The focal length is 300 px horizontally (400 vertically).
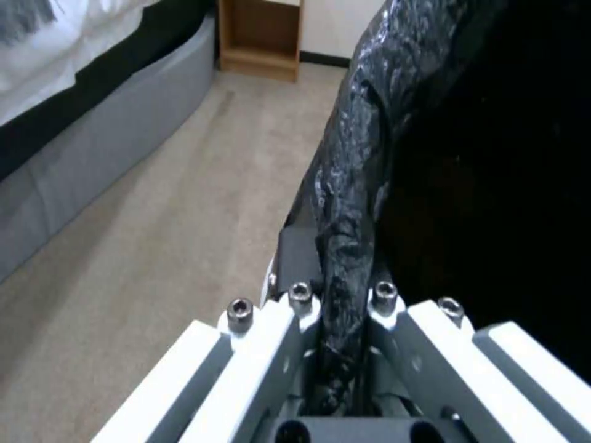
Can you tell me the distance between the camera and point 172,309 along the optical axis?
0.610m

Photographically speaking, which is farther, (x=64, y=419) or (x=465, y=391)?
(x=64, y=419)

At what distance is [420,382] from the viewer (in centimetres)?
7.9

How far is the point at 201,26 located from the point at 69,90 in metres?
0.827

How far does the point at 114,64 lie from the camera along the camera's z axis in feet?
2.530

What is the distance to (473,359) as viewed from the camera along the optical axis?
0.226 feet

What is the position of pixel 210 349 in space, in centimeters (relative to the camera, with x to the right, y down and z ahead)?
(-2.2, 2.5, 7.7)

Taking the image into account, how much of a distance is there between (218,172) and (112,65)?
1.129ft

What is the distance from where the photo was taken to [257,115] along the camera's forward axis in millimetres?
1244

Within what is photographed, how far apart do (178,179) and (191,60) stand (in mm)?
423

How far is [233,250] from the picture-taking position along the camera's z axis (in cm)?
73.7

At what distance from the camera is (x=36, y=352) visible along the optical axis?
0.518 meters

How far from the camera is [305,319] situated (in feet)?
0.302

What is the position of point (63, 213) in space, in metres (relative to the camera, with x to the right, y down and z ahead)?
(-0.543, -0.014, 0.698)

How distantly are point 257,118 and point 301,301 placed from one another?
3.910 ft

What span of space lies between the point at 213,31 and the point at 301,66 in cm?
53.1

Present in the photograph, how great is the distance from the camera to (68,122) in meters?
0.641

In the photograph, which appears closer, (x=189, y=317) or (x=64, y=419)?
(x=64, y=419)

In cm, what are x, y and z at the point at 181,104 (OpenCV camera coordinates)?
(-41.5, -31.9, 110.1)

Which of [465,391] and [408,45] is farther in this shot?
[408,45]

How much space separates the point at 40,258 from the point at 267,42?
1.412 meters

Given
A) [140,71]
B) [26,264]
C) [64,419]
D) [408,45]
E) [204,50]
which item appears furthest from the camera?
[204,50]

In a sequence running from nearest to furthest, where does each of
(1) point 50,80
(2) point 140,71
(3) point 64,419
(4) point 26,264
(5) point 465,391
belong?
1. (5) point 465,391
2. (3) point 64,419
3. (1) point 50,80
4. (4) point 26,264
5. (2) point 140,71
